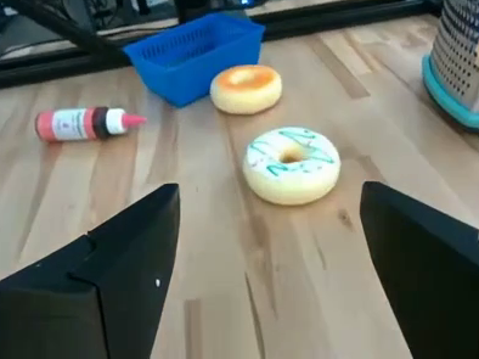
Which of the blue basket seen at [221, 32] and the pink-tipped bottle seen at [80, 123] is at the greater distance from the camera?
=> The blue basket
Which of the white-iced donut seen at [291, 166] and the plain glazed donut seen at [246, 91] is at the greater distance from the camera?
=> The plain glazed donut
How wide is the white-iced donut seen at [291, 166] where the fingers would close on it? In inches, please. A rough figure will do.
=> 3 in
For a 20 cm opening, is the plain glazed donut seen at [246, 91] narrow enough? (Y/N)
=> Y
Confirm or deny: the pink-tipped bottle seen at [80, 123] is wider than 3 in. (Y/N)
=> N
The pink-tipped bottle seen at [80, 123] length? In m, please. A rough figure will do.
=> 0.12 m
